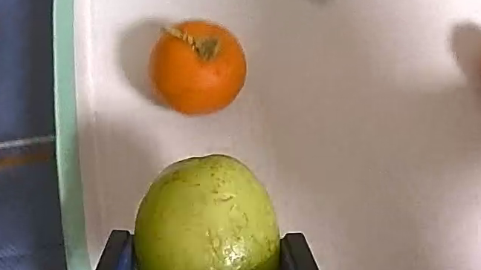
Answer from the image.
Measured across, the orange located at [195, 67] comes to 34 millimetres.
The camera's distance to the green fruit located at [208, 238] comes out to 96 millimetres.
